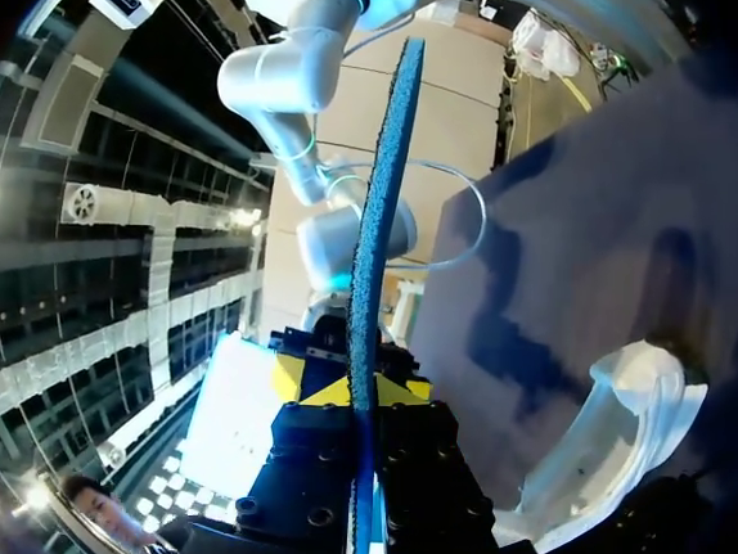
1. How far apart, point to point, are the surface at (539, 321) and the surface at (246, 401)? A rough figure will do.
1.61 m
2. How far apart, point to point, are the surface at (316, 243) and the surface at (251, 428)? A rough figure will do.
1.48 m
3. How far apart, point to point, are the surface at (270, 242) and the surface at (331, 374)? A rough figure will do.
2.23 m
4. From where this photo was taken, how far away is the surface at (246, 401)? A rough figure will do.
1.41 m
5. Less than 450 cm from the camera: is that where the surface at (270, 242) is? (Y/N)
Y
